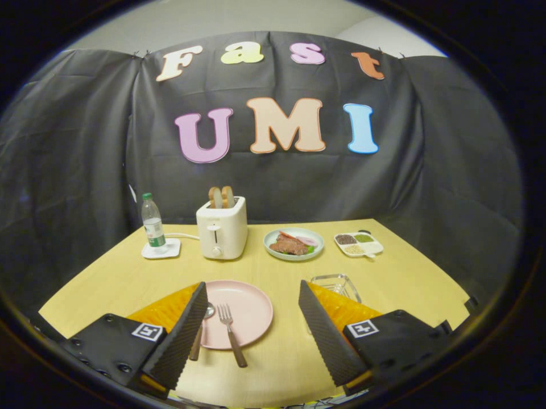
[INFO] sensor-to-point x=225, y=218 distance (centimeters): 48.3
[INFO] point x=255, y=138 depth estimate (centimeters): 81.1
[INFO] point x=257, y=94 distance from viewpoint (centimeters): 75.0
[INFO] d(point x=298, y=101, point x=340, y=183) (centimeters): 50.1
